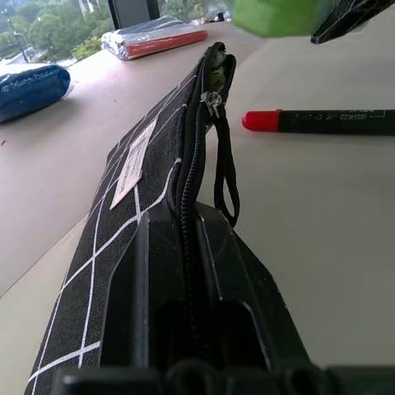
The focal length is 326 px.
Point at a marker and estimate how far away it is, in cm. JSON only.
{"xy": [328, 122], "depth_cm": 24.2}
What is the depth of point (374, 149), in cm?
23.0
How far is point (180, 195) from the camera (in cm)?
9.2
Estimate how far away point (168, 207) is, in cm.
8.9
